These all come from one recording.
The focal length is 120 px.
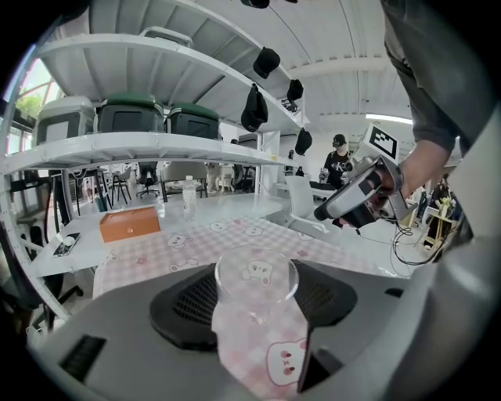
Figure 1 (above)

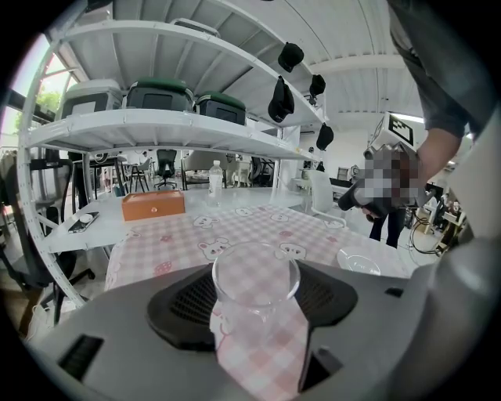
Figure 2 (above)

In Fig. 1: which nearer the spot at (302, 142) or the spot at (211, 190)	spot at (302, 142)
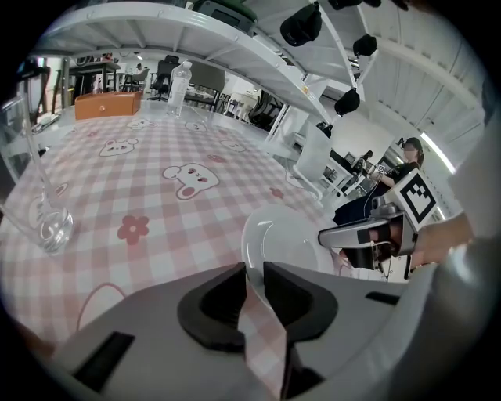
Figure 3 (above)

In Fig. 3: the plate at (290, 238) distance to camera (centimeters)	15
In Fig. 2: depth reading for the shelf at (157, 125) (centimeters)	27
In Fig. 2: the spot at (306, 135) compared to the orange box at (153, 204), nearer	orange box at (153, 204)
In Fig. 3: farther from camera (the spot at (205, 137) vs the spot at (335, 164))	spot at (335, 164)
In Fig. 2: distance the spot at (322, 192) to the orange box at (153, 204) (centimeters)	120
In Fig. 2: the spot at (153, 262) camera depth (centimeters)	19
